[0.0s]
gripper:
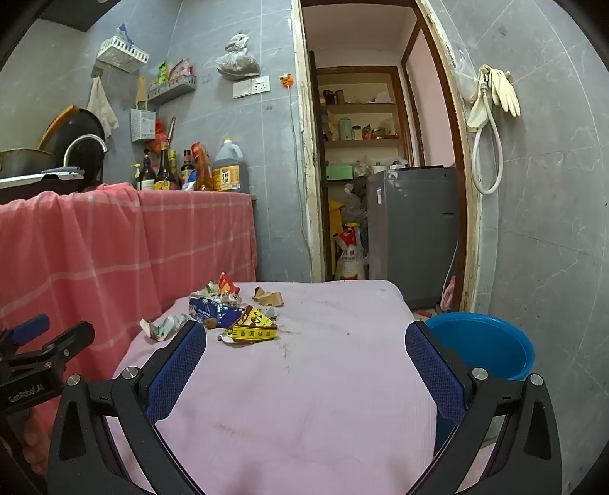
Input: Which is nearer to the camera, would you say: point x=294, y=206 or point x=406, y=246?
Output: point x=294, y=206
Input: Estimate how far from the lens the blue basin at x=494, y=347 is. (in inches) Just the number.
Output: 15.1
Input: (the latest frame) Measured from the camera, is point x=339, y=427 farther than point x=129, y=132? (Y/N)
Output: N.
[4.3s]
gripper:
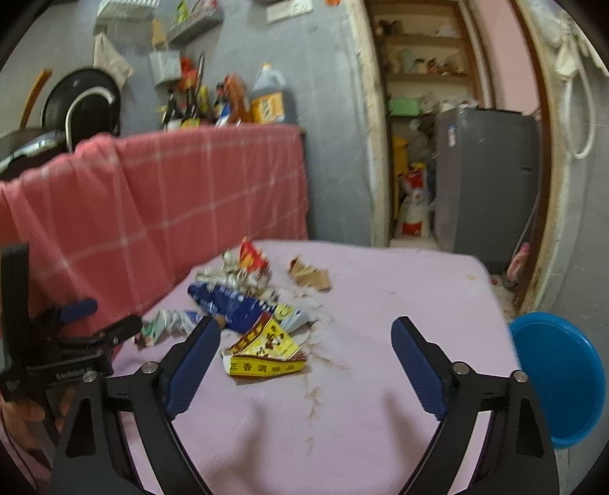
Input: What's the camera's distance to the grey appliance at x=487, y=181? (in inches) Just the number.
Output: 32.4
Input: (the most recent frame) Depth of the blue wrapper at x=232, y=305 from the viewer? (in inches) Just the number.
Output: 9.9
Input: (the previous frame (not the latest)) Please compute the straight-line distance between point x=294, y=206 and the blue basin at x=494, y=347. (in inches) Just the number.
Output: 32.6
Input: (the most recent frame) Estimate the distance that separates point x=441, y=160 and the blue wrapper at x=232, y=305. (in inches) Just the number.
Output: 53.9
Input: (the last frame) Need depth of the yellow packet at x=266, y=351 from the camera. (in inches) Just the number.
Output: 7.1
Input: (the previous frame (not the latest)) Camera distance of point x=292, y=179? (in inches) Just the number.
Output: 35.9
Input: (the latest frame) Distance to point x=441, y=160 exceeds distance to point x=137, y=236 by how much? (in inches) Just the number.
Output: 34.5
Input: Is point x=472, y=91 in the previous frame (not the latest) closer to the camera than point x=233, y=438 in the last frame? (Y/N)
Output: N.
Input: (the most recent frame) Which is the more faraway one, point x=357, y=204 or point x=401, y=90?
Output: point x=401, y=90
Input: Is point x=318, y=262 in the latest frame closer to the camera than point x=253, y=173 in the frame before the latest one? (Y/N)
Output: Y.
